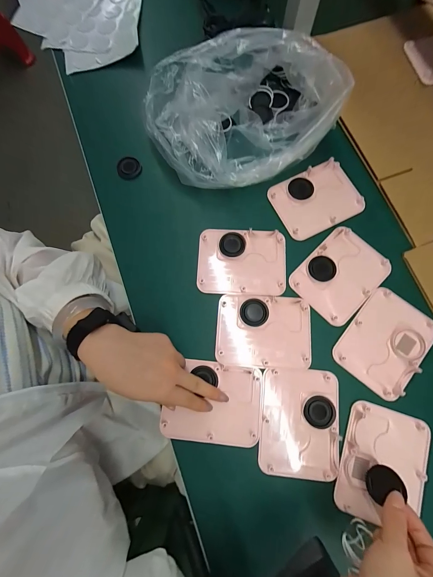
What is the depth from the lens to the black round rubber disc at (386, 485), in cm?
28.6
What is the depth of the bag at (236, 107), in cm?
37.5
